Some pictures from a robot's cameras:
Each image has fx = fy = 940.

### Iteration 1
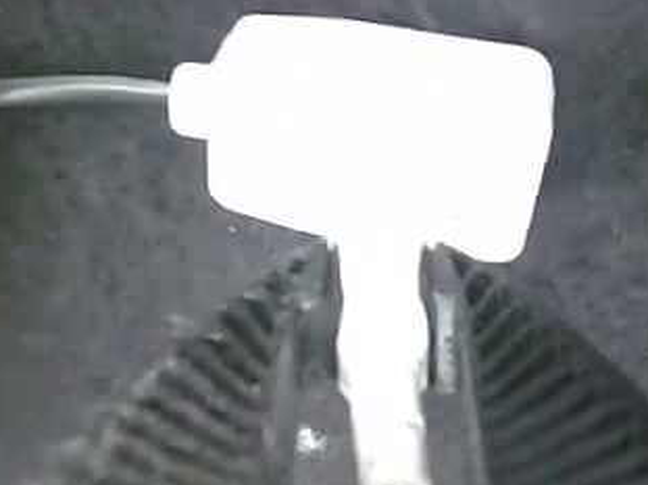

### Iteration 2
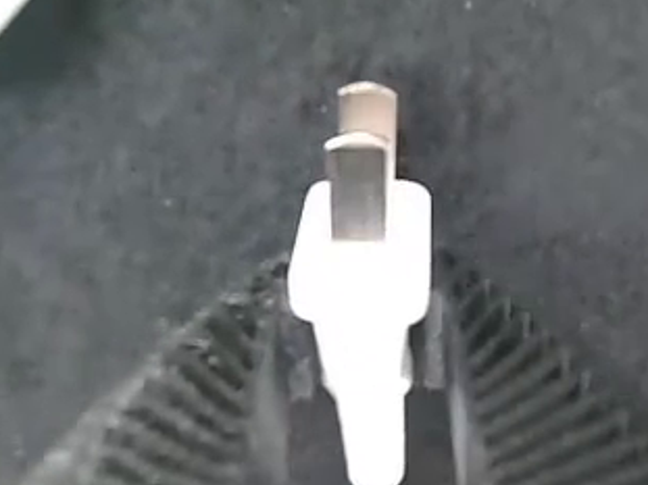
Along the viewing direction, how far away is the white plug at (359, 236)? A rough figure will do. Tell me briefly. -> Roughly 11 cm from the viewpoint.
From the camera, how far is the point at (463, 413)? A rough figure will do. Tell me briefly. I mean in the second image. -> About 10 cm.
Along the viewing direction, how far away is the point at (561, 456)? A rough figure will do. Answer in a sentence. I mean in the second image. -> It's about 9 cm away.
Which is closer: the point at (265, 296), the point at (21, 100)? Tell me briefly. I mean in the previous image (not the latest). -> Should be the point at (265, 296).
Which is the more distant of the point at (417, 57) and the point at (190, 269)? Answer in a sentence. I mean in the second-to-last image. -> The more distant is the point at (190, 269).
